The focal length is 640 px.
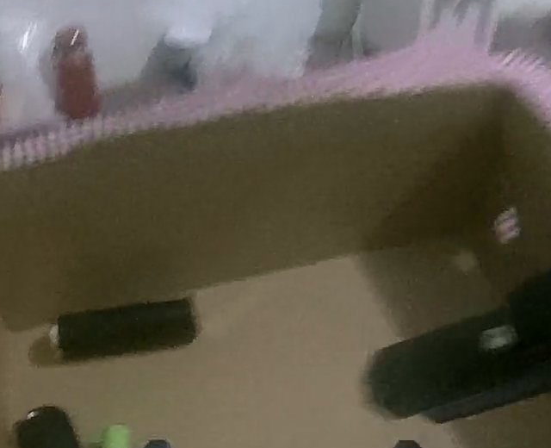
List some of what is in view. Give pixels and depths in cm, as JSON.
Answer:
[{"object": "black cylinder", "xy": [126, 326], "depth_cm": 33.8}, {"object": "black oval key fob", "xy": [42, 436], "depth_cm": 29.0}, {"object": "open cardboard box", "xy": [240, 172], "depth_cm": 33.5}]

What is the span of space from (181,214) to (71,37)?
44.09 inches

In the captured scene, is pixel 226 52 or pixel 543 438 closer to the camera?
pixel 543 438

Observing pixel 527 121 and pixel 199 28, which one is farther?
pixel 199 28

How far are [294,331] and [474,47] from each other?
1.406 m

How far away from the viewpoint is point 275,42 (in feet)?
5.130

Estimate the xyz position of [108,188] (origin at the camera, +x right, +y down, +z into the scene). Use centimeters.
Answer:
(-8.3, -1.9, 31.5)

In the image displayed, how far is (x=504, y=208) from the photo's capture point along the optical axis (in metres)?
0.364

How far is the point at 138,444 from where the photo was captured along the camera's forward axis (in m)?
0.304

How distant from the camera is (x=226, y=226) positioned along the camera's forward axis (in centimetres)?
35.4

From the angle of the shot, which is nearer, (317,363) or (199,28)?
(317,363)

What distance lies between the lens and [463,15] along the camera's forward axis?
4.824 ft

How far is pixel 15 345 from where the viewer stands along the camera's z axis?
0.345m

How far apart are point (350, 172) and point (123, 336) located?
153mm

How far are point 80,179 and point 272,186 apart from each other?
0.102 m

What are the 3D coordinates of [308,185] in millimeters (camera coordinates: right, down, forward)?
(18, -21, 353)

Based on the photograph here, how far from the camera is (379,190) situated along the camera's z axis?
0.370 meters

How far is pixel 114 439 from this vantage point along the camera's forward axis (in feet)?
0.959
